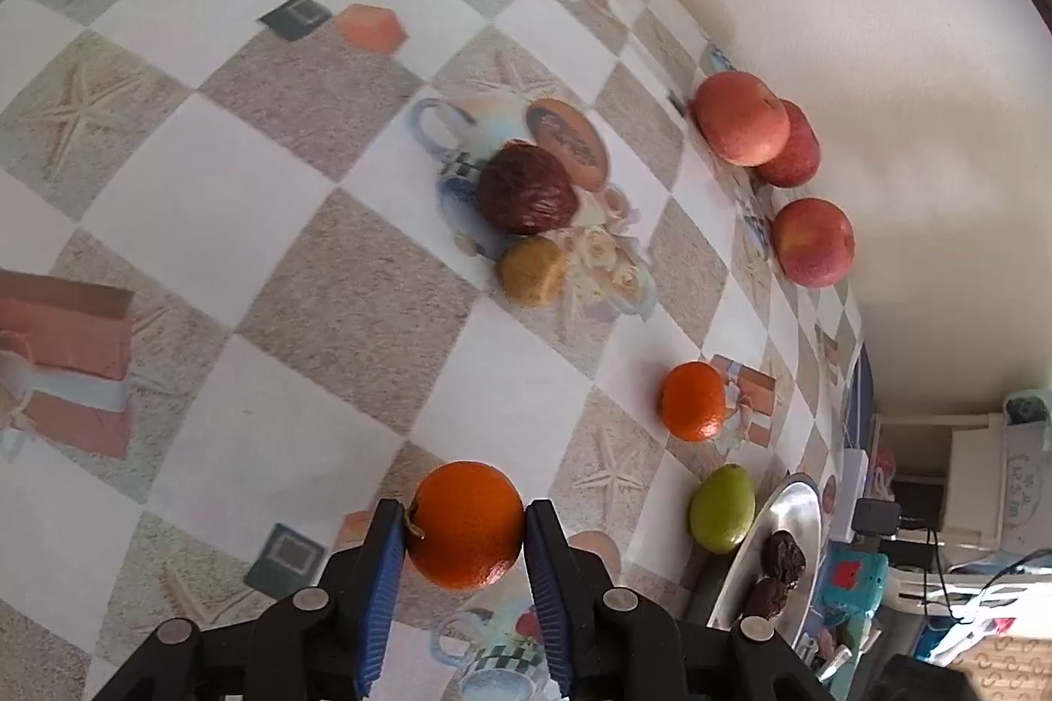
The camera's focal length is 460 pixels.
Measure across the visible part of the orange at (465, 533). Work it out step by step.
True span ≈ 3.6 cm
Edge pixels: (465, 461), (465, 590)
Apparent span = 590 - 461 = 129 px
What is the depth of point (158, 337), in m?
0.116
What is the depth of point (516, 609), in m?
0.178
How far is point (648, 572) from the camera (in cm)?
22.0
